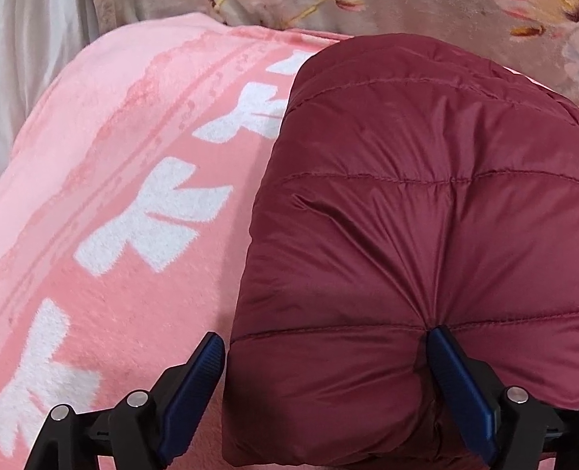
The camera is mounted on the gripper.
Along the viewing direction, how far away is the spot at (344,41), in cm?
19.5 cm.
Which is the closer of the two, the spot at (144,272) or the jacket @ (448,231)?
The jacket @ (448,231).
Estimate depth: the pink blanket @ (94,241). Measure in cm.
19.1 cm.
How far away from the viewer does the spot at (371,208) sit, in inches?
4.2 in.
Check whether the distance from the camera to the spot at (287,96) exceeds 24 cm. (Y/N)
Y.
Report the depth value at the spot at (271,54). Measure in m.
0.370 m.
